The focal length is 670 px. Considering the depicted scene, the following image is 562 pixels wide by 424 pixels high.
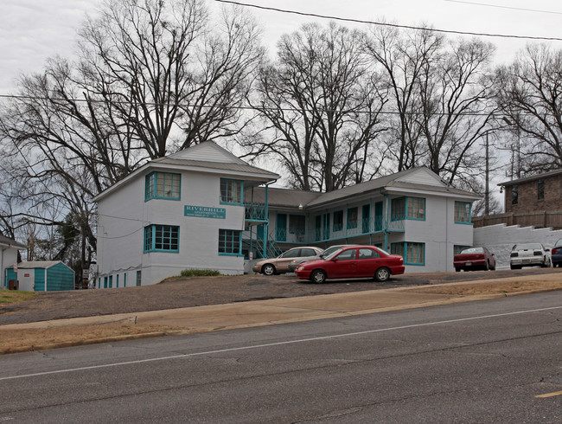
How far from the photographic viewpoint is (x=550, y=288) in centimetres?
2048

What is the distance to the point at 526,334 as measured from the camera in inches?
464

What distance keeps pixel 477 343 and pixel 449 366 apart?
2.02 metres

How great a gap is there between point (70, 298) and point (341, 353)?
1599 centimetres

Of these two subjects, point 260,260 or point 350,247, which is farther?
point 260,260

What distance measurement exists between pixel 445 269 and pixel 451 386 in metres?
33.8

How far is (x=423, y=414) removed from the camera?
6945 mm

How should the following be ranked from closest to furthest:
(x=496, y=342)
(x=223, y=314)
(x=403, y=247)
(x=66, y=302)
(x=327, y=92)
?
(x=496, y=342) → (x=223, y=314) → (x=66, y=302) → (x=403, y=247) → (x=327, y=92)

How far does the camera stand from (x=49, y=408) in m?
7.84

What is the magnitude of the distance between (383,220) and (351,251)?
611 inches

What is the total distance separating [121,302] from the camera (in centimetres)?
2197

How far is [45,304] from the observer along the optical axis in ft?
73.7

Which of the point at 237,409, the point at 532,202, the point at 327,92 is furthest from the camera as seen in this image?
the point at 327,92

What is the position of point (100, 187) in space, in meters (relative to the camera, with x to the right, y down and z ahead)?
(-13.46, -1.84, 49.94)

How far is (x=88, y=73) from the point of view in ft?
159

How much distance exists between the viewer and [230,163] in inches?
1474

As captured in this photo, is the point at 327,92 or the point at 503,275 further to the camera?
the point at 327,92

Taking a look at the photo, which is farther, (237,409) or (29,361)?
(29,361)

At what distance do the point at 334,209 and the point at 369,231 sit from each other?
5.29 m

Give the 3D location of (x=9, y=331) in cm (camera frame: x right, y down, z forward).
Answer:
(-647, 286, 1595)

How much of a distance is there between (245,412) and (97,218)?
42737 mm

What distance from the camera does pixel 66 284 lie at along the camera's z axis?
163ft

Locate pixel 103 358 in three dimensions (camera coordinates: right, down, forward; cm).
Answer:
(-308, 254, 1160)
